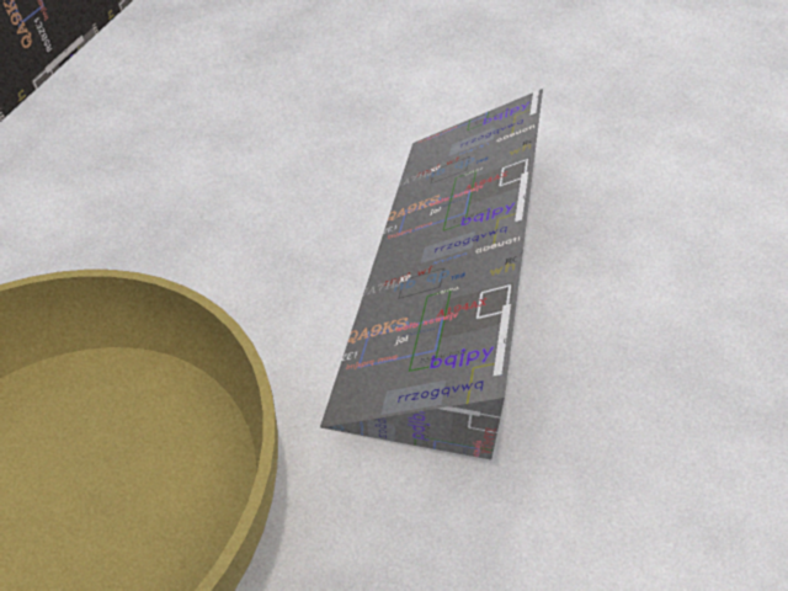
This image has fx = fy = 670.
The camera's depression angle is 49 deg.
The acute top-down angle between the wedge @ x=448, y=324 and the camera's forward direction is 13 deg.
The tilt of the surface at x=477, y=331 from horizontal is 33 deg.
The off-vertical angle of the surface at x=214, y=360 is 20 deg.
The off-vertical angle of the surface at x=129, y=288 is 3 deg.
